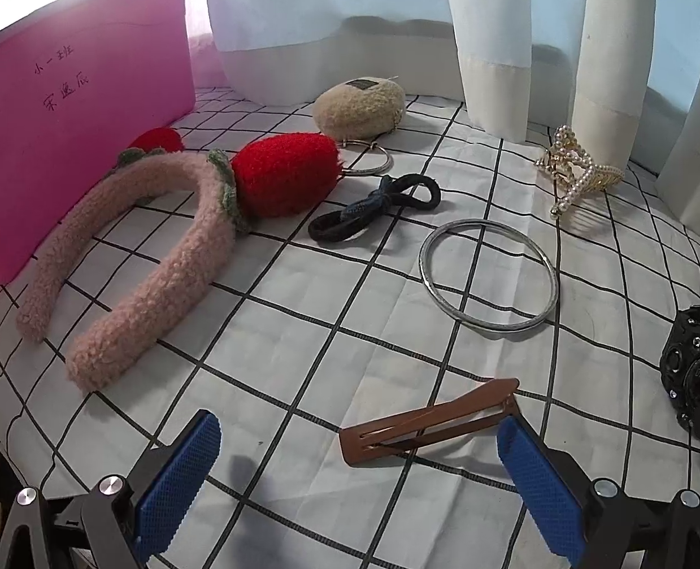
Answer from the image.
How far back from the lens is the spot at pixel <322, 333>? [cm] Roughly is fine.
14 centimetres.
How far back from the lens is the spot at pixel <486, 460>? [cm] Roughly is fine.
11 centimetres.
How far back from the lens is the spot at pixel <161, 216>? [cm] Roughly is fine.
21 centimetres.
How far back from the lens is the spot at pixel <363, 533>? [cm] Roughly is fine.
9 centimetres.
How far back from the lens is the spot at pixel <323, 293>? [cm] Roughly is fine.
16 centimetres.
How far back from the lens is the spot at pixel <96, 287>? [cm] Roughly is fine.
17 centimetres.
